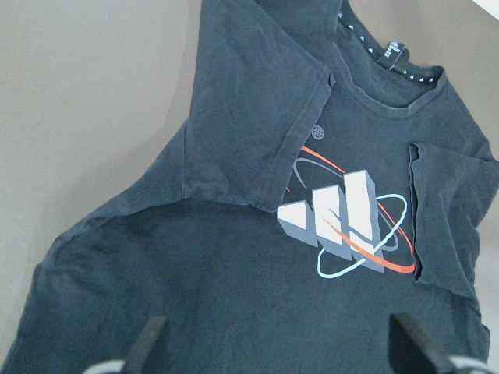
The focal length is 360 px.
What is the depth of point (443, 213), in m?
0.448
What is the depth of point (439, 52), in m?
0.529
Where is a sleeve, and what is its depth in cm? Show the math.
Position in the image: (453, 183)
Opposite edges: (454, 151), (454, 293)
Size in pixels = 293 - 151 = 142 px
Real size ≈ 17.7 cm
Distance from the camera = focal length * real size / size in pixels = 360 * 17.7 / 142 = 44.9 cm
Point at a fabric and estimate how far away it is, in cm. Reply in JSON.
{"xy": [313, 206], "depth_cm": 39.4}
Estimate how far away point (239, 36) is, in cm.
39.0
